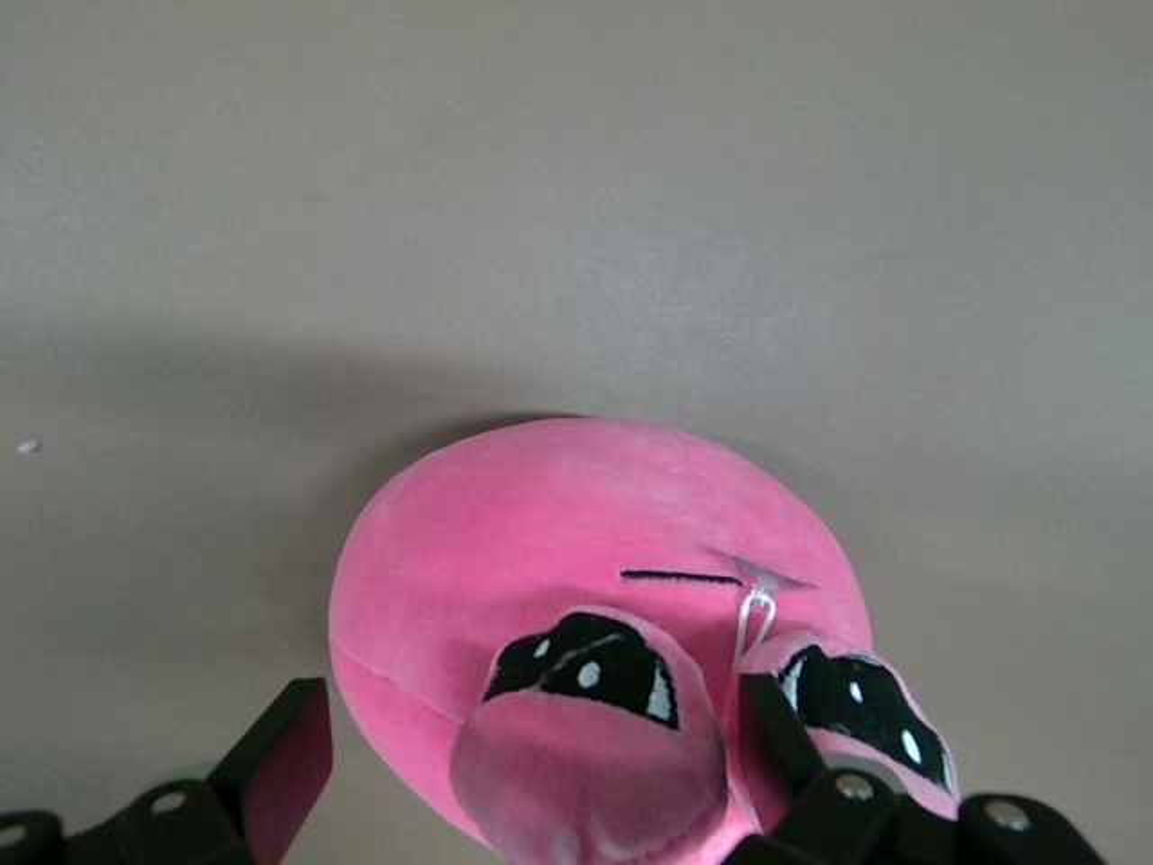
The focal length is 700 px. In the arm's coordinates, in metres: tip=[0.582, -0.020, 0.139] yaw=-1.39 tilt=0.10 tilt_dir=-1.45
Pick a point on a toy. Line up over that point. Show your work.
Toy: at (559, 593)
Spot straight below the gripper: (534, 689)
Gap right in the image ≈ 0.007 m
Gap up in the image ≈ 0.018 m
Image right, in the arm's axes = (cos(yaw), sin(yaw)) = (cos(-1.39), sin(-1.39)) = (0.180, -0.984)
Image up, in the arm's axes = (-sin(yaw), cos(yaw)) = (0.984, 0.180)
Move = gap right × image right + gap up × image up = 0.007 × (0.180, -0.984) + 0.018 × (0.984, 0.180) = (0.019, -0.004) m
New position = tip + move = (0.582, -0.020) + (0.019, -0.004) = (0.601, -0.024) m
Length of the move = √(0.019² + (-0.004)²) = 0.019 m
Lined up before the move (within 0.02 m)? 0.019 < 0.02, so yes
